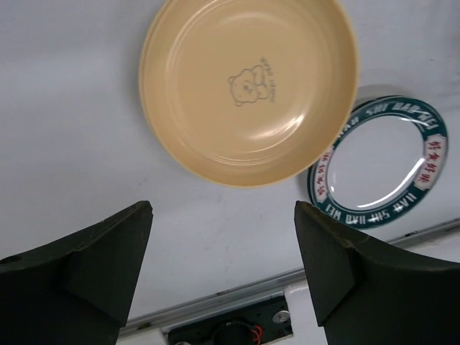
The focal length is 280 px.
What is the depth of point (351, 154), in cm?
34.4
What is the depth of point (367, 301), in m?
0.069
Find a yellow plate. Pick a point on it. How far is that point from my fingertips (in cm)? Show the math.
Where the fingertips would meet: pixel (220, 207), depth ≈ 14.9 cm
Yellow plate: pixel (248, 80), depth ≈ 27.8 cm
Forward = object depth − fingertip depth = 27.8 − 14.9 = 12.9 cm
Right of the fingertips ≈ 2.2 cm
Down from the fingertips ≈ -11.1 cm
Straight-line distance = √(forward² + right² + down²) = √(12.9² + 2.2² + (-11.1)²) = 17.2 cm
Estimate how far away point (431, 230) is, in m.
0.443
